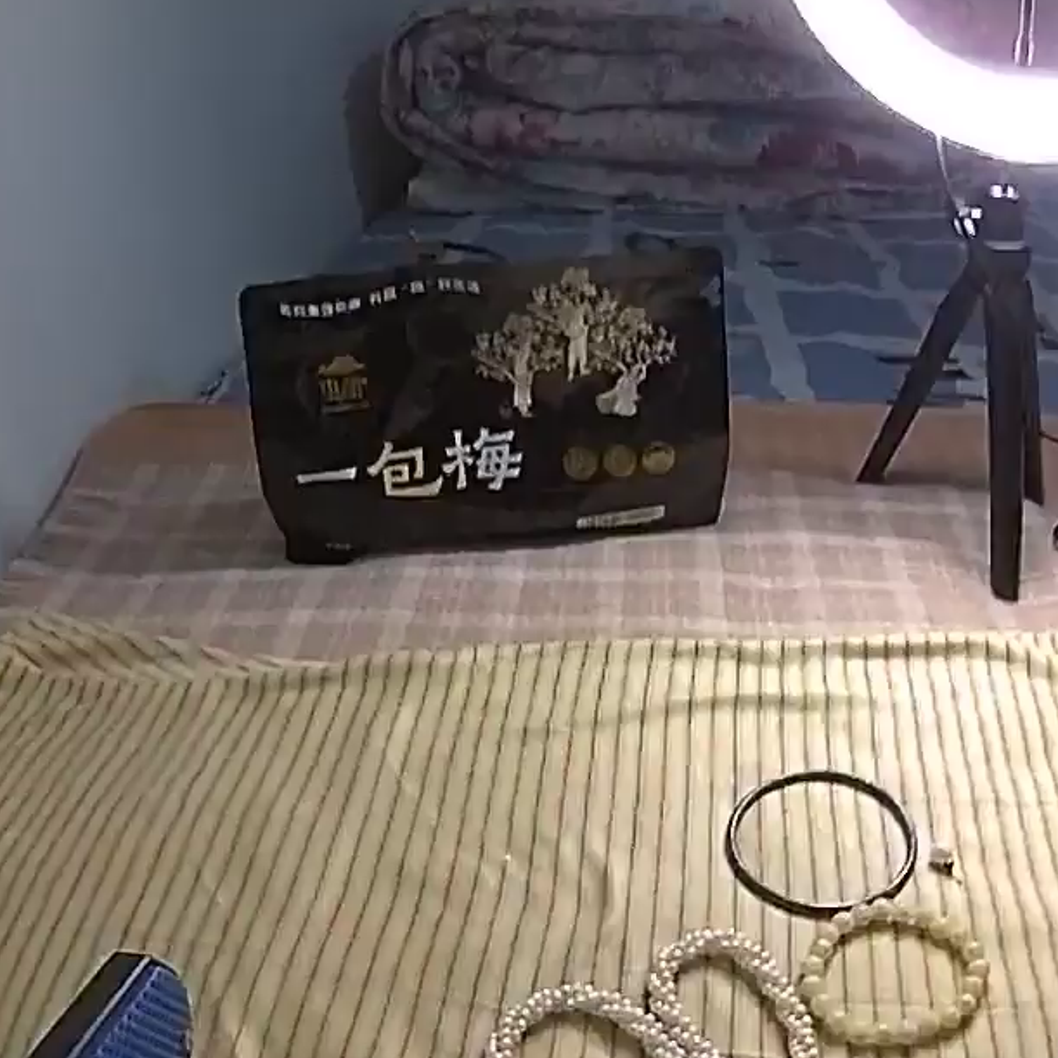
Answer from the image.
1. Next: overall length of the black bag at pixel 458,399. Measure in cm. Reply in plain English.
Lengthwise, the black bag at pixel 458,399 comes in at around 23.5 centimeters.
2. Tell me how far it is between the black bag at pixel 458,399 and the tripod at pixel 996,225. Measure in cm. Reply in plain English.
A string stretched from the black bag at pixel 458,399 to the tripod at pixel 996,225 would measure 27.8 centimeters.
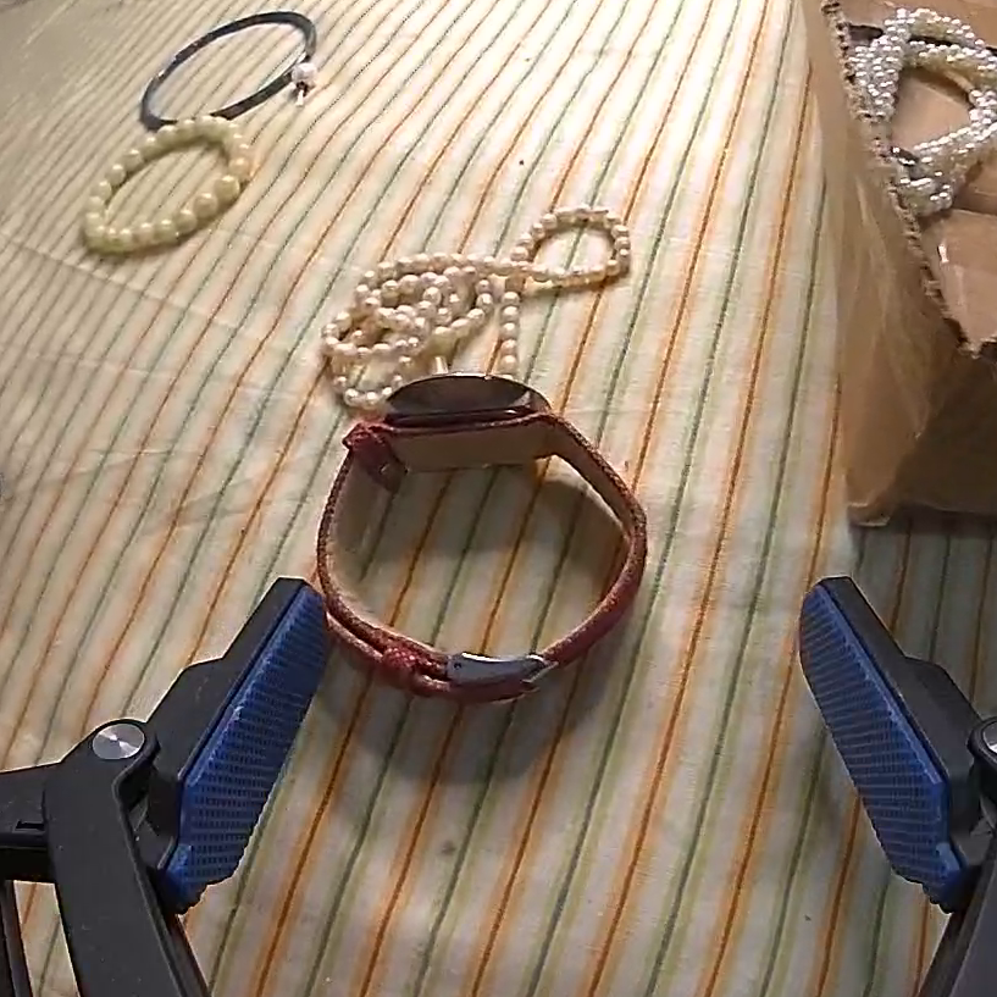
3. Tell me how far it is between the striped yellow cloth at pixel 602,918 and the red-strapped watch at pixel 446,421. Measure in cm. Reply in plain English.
A string stretched from the striped yellow cloth at pixel 602,918 to the red-strapped watch at pixel 446,421 would measure 9.3 centimeters.
